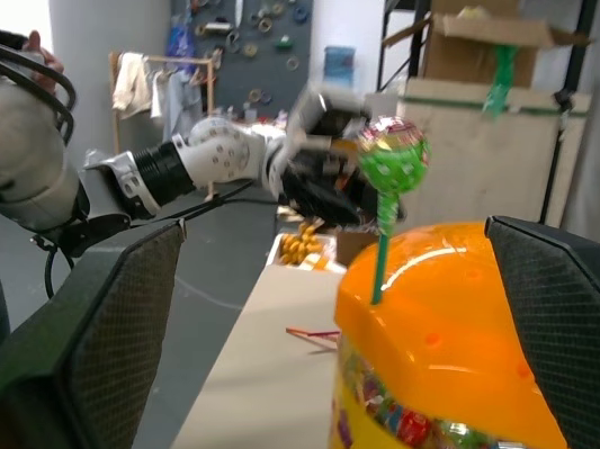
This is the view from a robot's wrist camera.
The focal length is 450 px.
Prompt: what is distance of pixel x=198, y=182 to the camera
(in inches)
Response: About 16.4 in

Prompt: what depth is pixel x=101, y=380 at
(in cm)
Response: About 6.2 cm

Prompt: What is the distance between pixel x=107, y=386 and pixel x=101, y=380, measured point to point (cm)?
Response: About 0.2 cm

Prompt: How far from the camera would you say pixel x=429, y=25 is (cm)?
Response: About 98.9 cm

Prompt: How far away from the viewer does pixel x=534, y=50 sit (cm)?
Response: About 94.1 cm

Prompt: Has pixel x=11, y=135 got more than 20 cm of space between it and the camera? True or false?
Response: True

